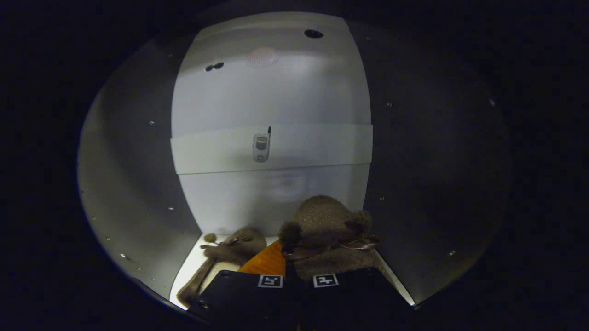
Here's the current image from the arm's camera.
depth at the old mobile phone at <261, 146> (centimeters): 22.0
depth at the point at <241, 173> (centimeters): 22.9
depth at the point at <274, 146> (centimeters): 22.3
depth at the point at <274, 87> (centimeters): 19.5
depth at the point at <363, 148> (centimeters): 23.8
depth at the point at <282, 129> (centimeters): 21.7
